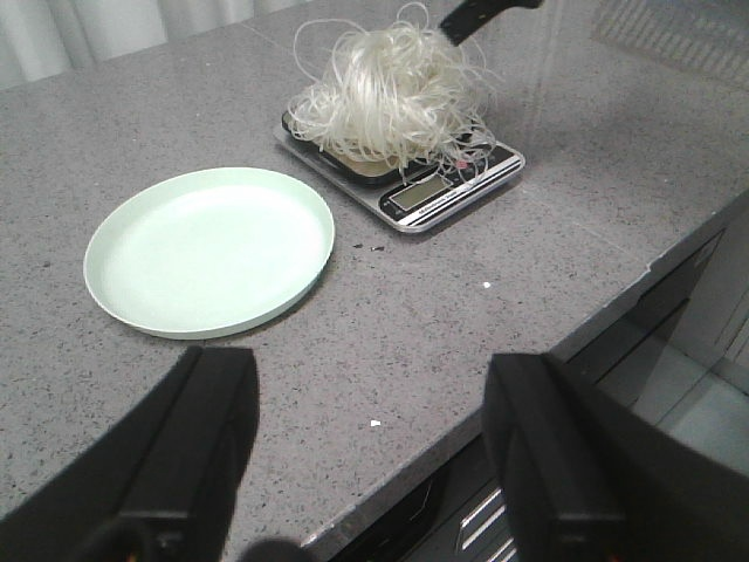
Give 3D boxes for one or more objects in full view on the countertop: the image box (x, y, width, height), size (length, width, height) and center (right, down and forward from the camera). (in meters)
1. light green plate: [83, 167, 252, 173], [0.174, 0.174, 0.021], [-0.124, -0.025, 0.441] m

